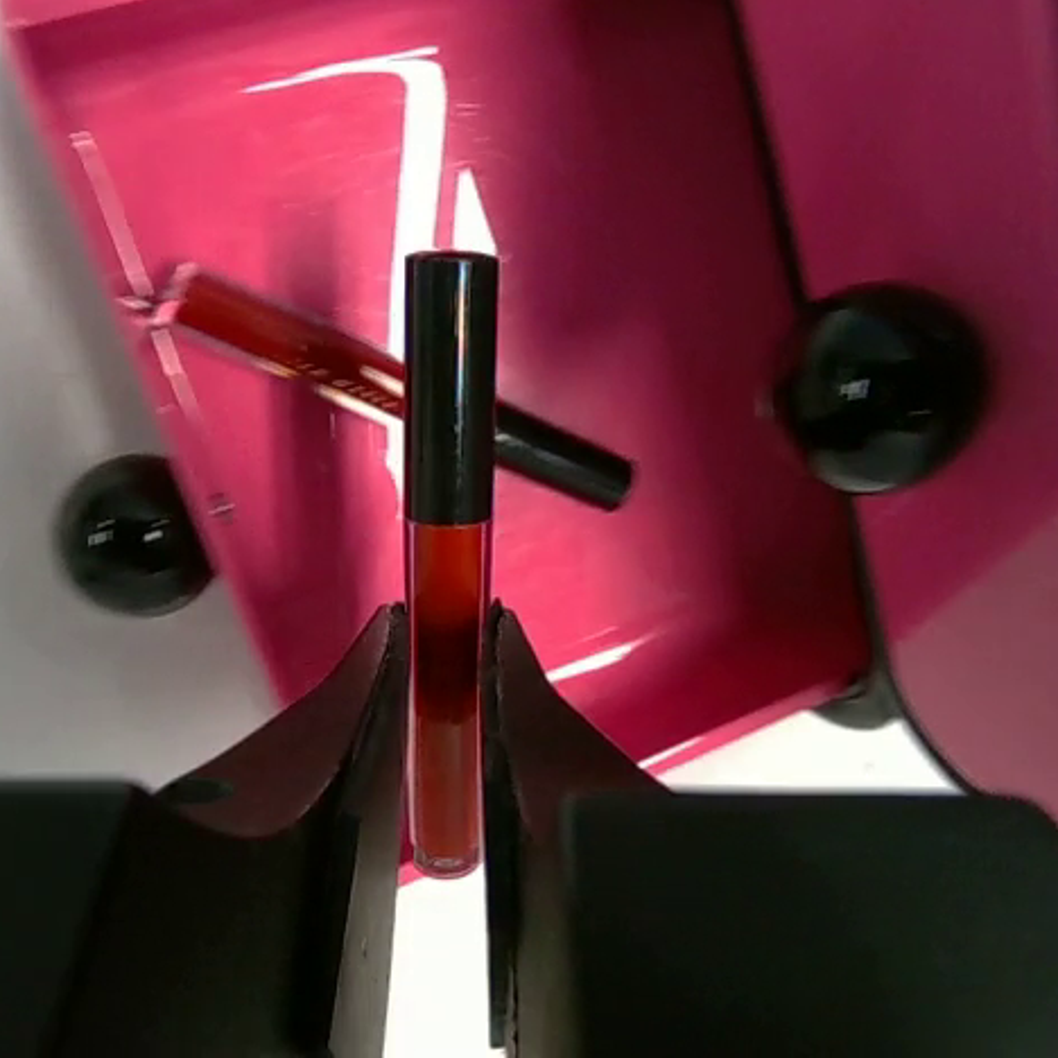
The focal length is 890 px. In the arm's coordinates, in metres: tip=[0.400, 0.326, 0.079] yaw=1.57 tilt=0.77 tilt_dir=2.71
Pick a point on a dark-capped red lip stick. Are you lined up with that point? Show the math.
Dark-capped red lip stick: pixel (297, 347)
Where the gripper would land if lowered vertically: (372, 561)
Offset right in the picture ≈ -0.016 m
Offset up in the picture ≈ 0.046 m
Picture right, in the arm's axes = (cos(yaw), sin(yaw)) = (cos(1.57), sin(1.57)) = (0.001, 1.000)
Picture up, in the arm's axes = (-sin(yaw), cos(yaw)) = (-1.000, 0.001)
Move = offset right × picture right + offset up × picture up = -0.016 × (0.001, 1.000) + 0.046 × (-1.000, 0.001) = (-0.046, -0.016) m
Target = tip + move = (0.400, 0.326) + (-0.046, -0.016) = (0.354, 0.310) m
Length of the move = √((-0.046)² + (-0.016)²) = 0.049 m
Lined up (within 0.02 m)? 0.049 ≥ 0.02, so no
